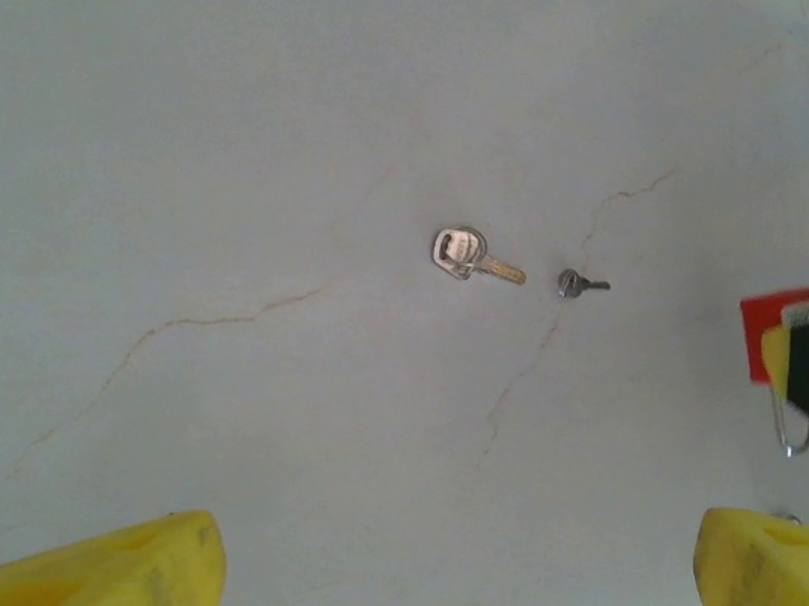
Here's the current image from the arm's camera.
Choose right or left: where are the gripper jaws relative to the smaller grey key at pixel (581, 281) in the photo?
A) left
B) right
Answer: A
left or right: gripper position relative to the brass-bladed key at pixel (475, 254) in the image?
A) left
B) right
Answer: A
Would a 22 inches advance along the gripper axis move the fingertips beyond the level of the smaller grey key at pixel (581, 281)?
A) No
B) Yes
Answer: B
